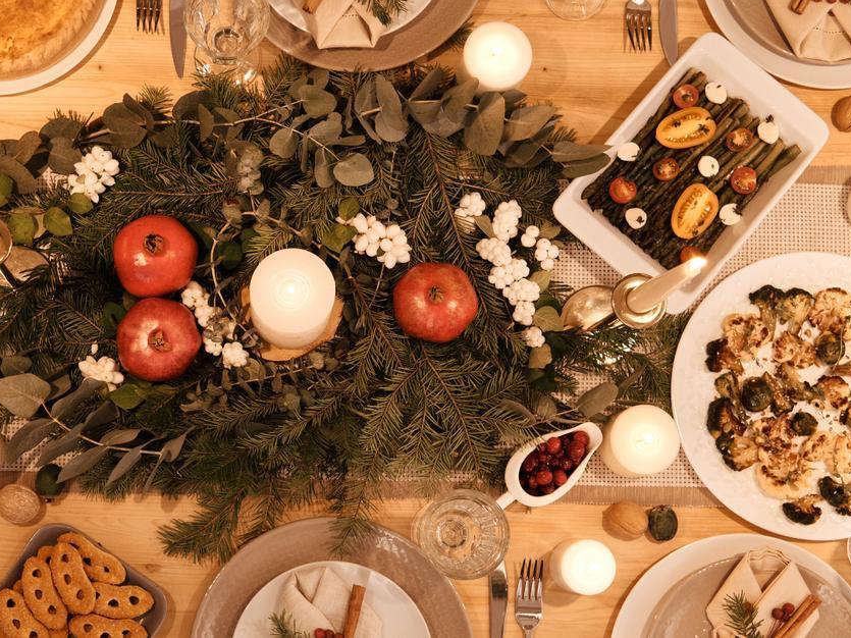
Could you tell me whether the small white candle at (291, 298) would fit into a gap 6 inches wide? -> Yes.
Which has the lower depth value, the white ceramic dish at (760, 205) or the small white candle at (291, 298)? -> The small white candle.
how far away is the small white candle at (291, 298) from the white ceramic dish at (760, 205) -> 20.0 inches.
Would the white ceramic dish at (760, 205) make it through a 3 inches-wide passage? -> No.
